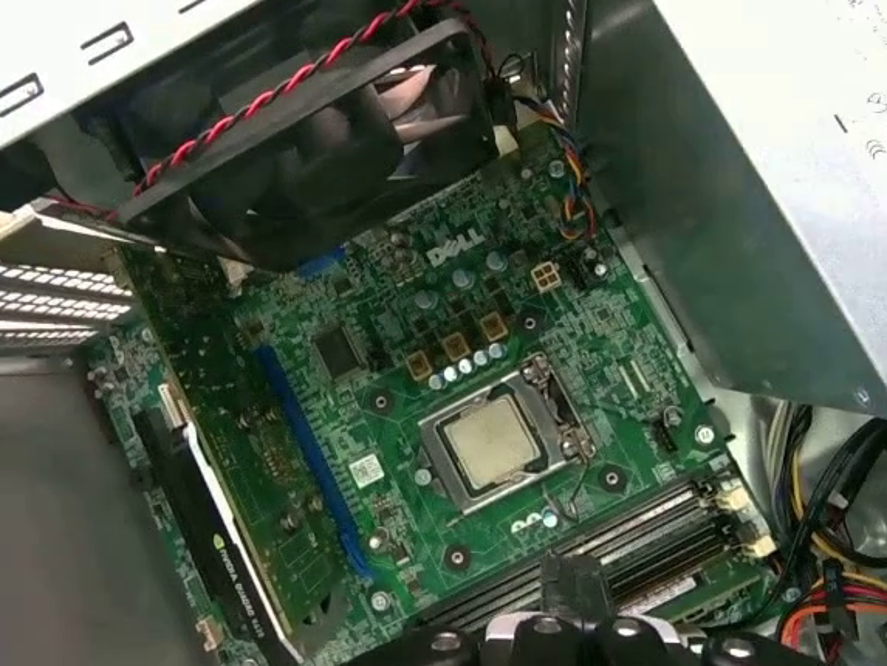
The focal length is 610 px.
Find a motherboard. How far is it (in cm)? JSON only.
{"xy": [366, 434], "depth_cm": 27.2}
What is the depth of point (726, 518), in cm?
24.8
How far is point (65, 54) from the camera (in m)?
0.123
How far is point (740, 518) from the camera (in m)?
0.245
